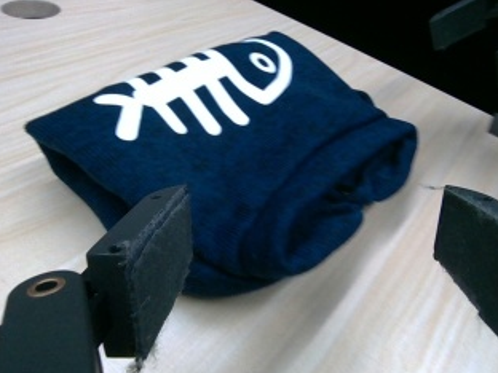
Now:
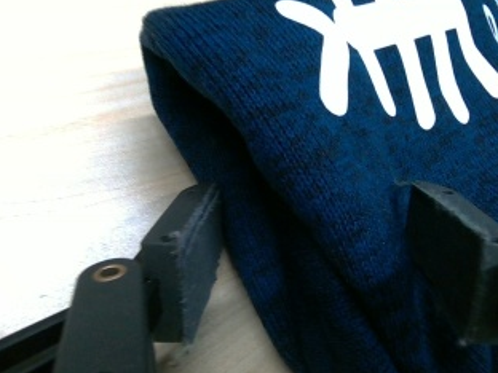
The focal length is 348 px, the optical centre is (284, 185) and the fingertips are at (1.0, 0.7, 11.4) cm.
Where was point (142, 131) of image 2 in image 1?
[53, 189]
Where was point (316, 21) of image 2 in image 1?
[120, 100]
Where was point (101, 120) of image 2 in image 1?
[27, 189]
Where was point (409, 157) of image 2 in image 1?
[204, 152]
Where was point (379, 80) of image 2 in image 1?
[170, 118]
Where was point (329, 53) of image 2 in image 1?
[126, 113]
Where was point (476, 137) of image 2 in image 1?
[255, 130]
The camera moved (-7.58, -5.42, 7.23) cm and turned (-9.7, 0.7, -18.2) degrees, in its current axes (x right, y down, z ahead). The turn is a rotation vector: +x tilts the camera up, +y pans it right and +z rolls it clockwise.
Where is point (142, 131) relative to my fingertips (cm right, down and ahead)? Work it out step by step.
Same point in image 1: (53, 189)
Lens distortion: small
With the camera's turn undone = (53, 189) rotated by (9.7, -0.7, 18.2) degrees = (60, 54)
Disparity in x = 60 - 142 = -82 px
Pixels from centre = 60 - 284 = -224 px
Depth = (focal length · move right - pixels from centre · move ahead) / disparity = (348 · (-7.58) - (-224) · 7.23) / (-82) = (-2637.84 - (-1619.52)) / (-82) = -1018.32 / (-82) = 12.4 cm
Right of the camera = (x - centre x) · depth / focal length = (142 - 284) · 12.4 / 348 = -5.1 cm
Down from the camera = (y - centre y) · depth / focal length = (131 - 185) · 12.4 / 348 = -1.9 cm
From the fingertips = (right, down, depth) - fingertips = (-5.1, -1.9, 12.4) - (1.0, 0.7, 11.4) = (-6.1, -2.6, 1.0) cm
If I closed now, would that point be between the fingertips? no
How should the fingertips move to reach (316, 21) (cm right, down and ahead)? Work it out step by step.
Same point in image 1: (120, 100)
Lens distortion: small
With the camera's turn undone = (120, 100) rotated by (9.7, -0.7, 18.2) degrees = (150, -18)
Disparity in x = 150 - 316 = -166 px
Pixels from centre = 150 - 284 = -134 px
Depth = (focal length · move right - pixels from centre · move ahead) / disparity = (348 · (-7.58) - (-134) · 7.23) / (-166) = (-2637.84 - (-968.82)) / (-166) = -1669.02 / (-166) = 10.1 cm
Right of the camera = (x - centre x) · depth / focal length = (316 - 284) · 10.1 / 348 = 0.9 cm
Down from the camera = (y - centre y) · depth / focal length = (21 - 185) · 10.1 / 348 = -4.8 cm
From the fingertips = (right, down, depth) - fingertips = (0.9, -4.8, 10.1) - (1.0, 0.7, 11.4) = (-0.1, -5.5, -1.3) cm
If I closed now, would that point be between the fingertips? no
